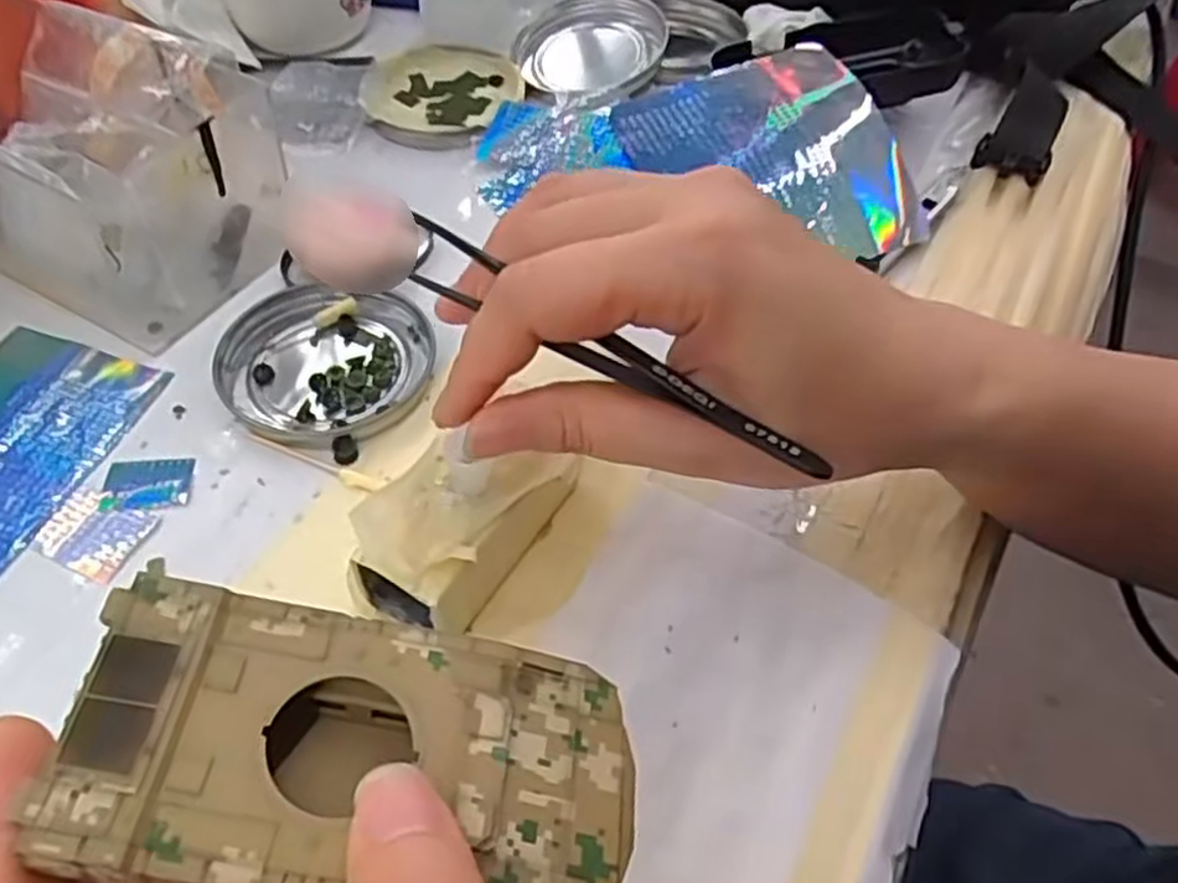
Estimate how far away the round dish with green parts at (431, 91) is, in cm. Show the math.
Edge pixels: (360, 85), (524, 96)
Real span ≈ 8.2 cm
Apparent span = √((524 − 360)² + (96 − 85)²) = 164 px
Focal length ≈ 880 px
Distance = focal length × real span ÷ apparent span = 880 × 8.2 ÷ 164 = 44.0 cm
